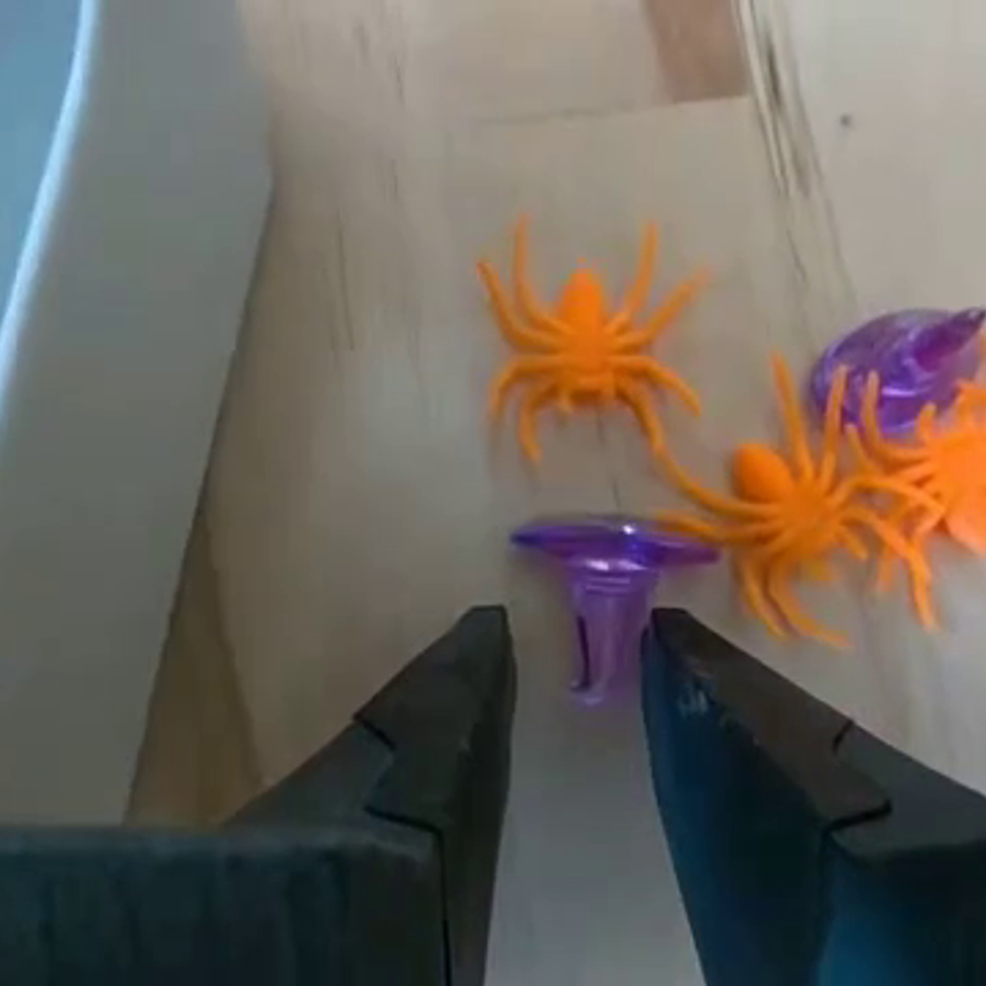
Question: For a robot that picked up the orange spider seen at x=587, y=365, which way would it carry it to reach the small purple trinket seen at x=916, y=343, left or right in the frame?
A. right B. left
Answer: A.

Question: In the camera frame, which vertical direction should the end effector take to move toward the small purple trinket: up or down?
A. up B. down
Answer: A.

